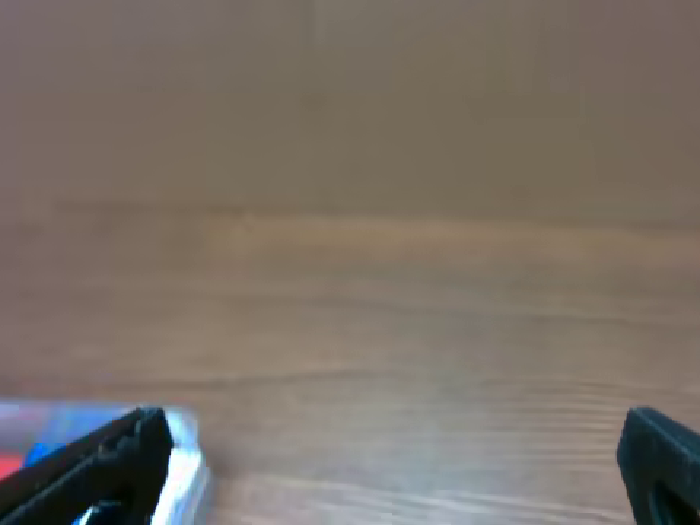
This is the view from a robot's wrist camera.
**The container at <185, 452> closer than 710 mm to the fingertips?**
yep

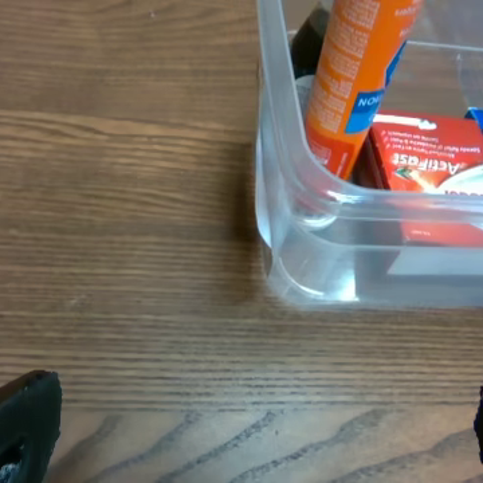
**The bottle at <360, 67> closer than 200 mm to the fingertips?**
yep

